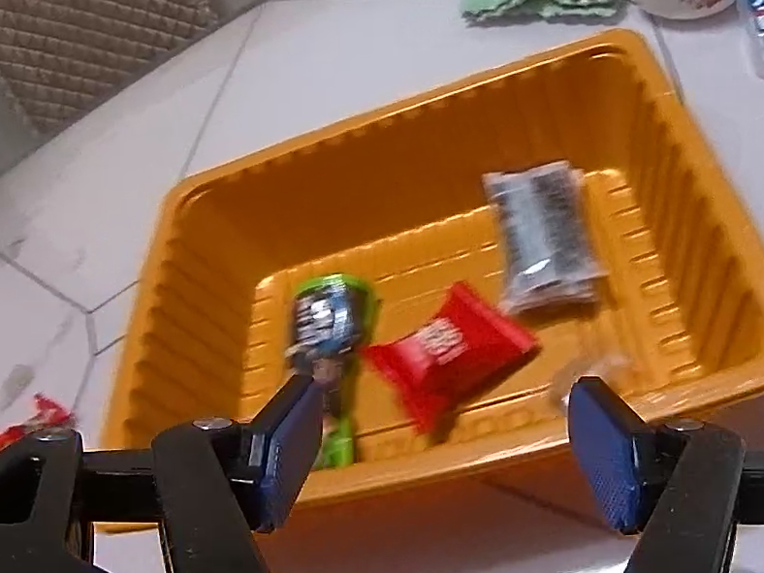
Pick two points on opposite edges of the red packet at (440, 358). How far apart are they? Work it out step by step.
True size ≈ 5.8 cm
Edge pixels: (397, 390), (502, 313)
Size in the image = √((502 − 397)² + (390 − 313)²) = 130 px
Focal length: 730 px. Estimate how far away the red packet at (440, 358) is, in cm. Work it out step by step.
Depth = focal length × true size / size in the image = 730 × 5.8 / 130 = 32.6 cm
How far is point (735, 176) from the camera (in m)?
0.352
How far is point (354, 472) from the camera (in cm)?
23.0
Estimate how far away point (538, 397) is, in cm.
30.1
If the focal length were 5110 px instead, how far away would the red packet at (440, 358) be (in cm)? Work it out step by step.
Depth = focal length × true size / size in the image = 5110 × 5.8 / 130 = 228.0 cm
